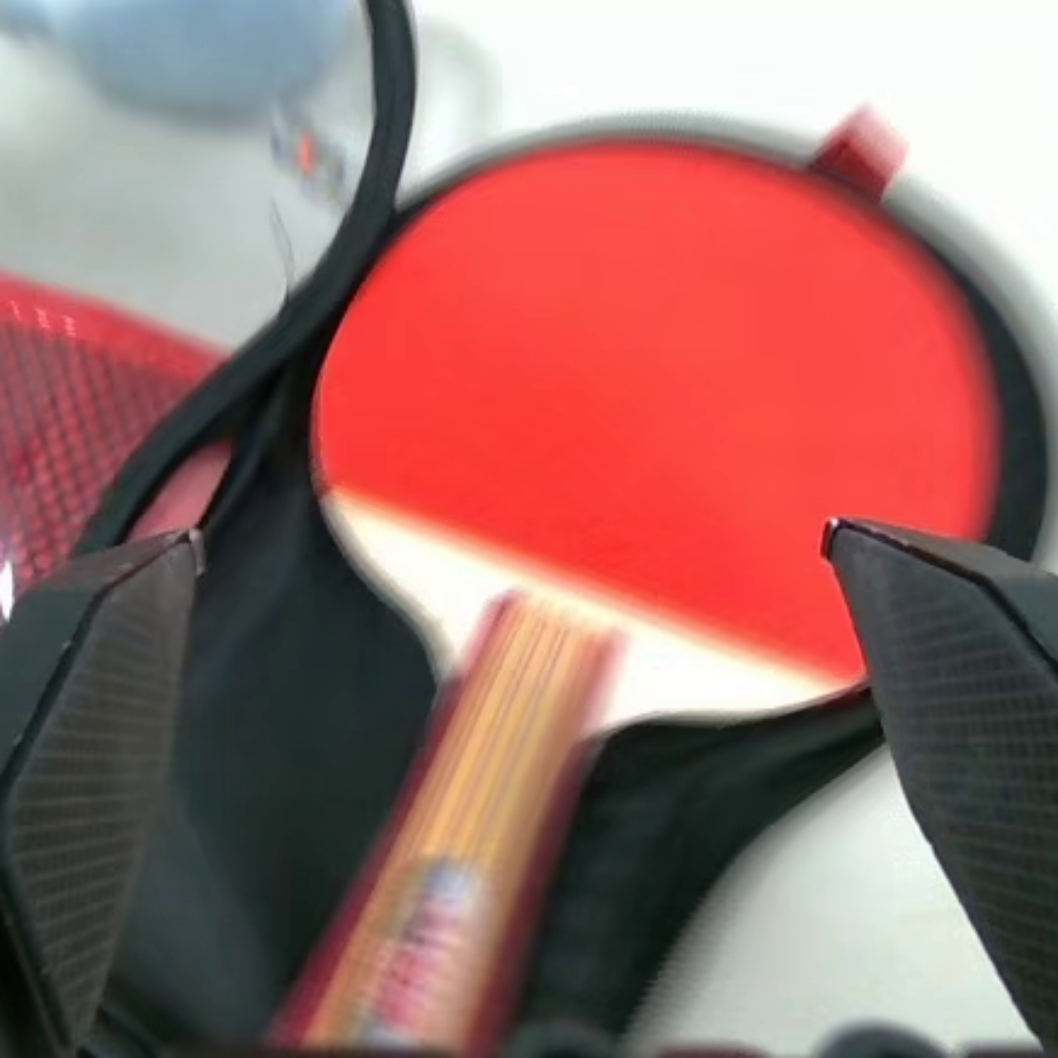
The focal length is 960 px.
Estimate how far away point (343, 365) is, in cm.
22.8
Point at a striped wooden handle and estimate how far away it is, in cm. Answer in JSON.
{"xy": [416, 959], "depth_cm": 17.0}
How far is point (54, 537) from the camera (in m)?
0.212
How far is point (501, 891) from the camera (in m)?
0.178
